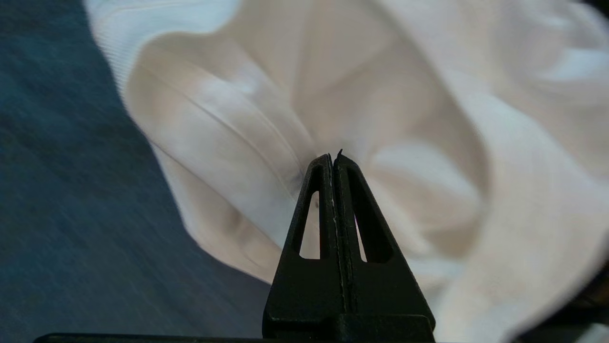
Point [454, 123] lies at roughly 157 millimetres from the camera.
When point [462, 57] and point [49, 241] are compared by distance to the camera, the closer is point [49, 241].
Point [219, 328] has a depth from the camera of 157 millimetres.
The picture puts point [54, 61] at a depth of 120 millimetres.
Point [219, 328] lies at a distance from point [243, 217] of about 60 millimetres.
